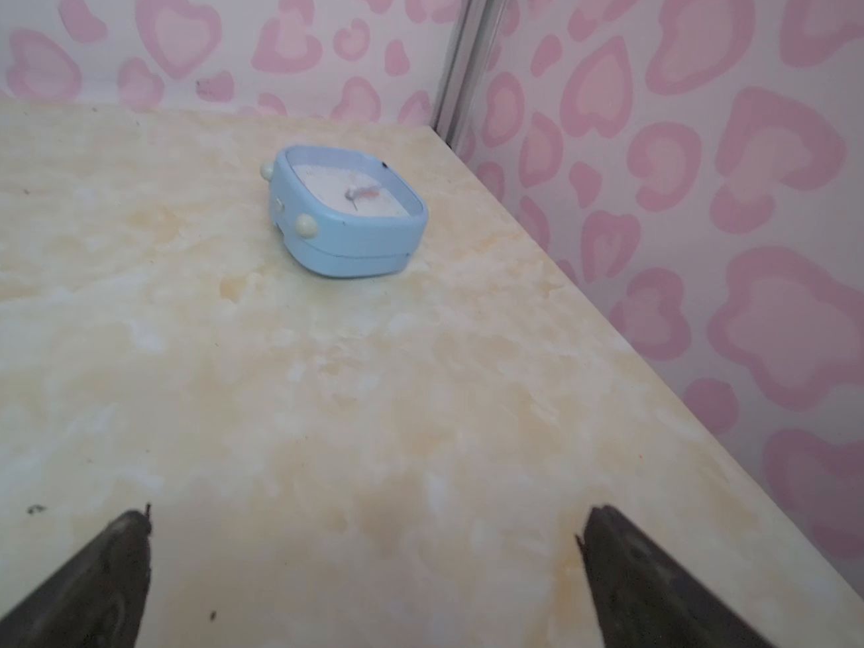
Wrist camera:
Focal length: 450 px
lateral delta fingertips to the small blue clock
left: 0.7 cm
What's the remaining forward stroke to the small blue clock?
19.6 cm
